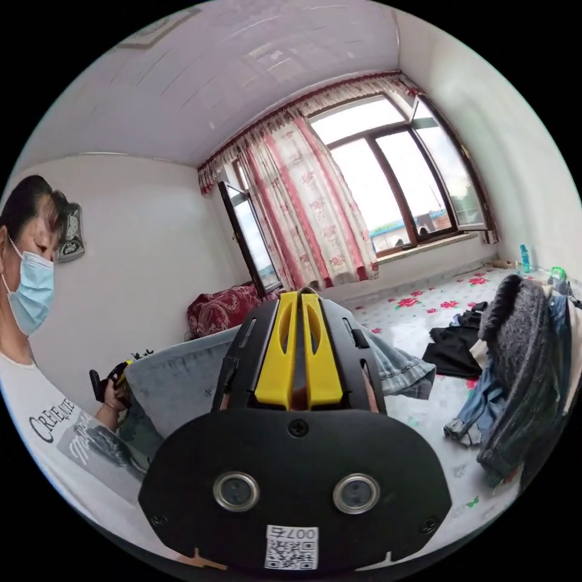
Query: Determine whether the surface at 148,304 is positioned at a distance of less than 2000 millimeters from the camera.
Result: Yes
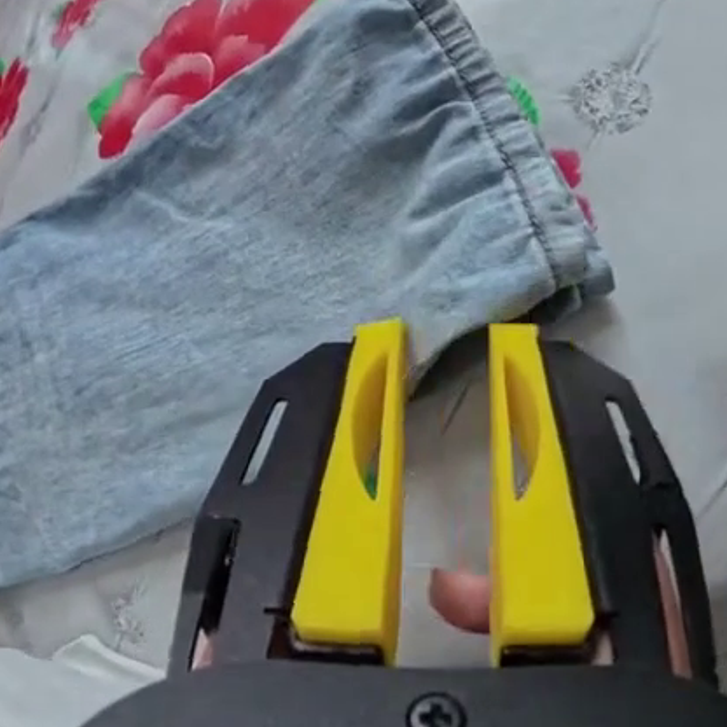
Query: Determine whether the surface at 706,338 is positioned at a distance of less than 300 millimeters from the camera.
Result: Yes
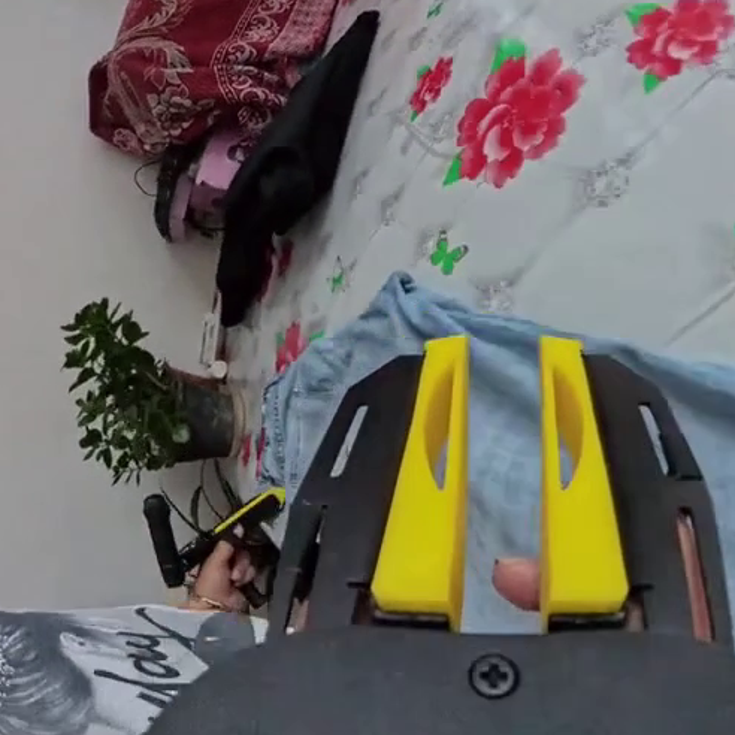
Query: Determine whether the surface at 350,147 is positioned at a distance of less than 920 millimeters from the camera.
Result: Yes
